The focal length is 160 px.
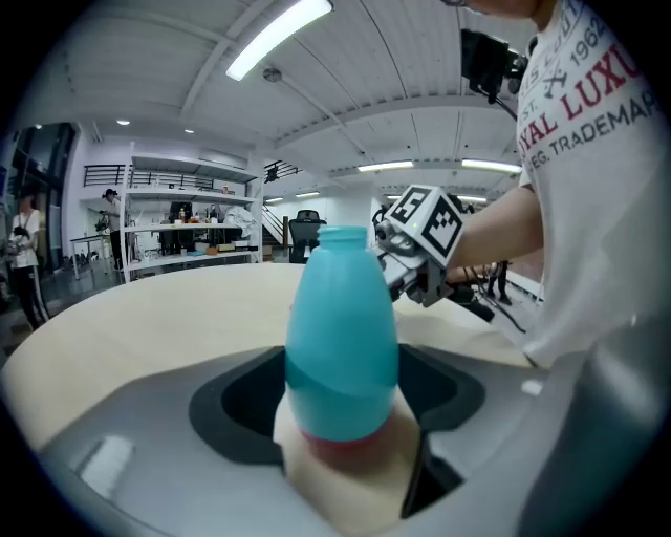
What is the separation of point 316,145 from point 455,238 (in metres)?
3.809

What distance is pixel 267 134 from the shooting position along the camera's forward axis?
7.806 feet

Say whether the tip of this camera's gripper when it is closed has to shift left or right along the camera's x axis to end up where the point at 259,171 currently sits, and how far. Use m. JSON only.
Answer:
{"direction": "left", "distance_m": 1.500}

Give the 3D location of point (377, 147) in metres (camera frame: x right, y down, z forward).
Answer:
(0.829, -2.591, 2.832)

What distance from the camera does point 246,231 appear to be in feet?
7.045

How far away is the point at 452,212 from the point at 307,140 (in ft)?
11.961

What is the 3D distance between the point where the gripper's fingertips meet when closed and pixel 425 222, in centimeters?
13.5

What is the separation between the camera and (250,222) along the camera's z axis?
2.145 meters

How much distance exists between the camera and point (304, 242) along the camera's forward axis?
212.0 cm

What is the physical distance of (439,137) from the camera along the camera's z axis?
2.084 metres

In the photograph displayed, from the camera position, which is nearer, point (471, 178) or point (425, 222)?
point (425, 222)

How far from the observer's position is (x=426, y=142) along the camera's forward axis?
232.1 cm

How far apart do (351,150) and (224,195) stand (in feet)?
9.095

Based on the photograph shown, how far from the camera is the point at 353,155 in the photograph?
3.286m

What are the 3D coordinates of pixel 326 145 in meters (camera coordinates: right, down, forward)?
(-0.264, -2.637, 2.862)

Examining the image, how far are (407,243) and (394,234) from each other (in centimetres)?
2.6

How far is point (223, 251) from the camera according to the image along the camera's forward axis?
6.402 ft

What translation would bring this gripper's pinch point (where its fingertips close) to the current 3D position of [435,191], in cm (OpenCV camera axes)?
(9.5, -13.6, 3.4)

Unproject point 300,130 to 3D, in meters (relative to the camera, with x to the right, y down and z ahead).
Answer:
(-0.707, -2.538, 2.309)

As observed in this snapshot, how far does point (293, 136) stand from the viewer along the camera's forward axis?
241.9 cm

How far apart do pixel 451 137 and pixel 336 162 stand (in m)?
2.731

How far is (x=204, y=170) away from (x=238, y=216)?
867mm

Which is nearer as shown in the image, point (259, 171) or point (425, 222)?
point (425, 222)
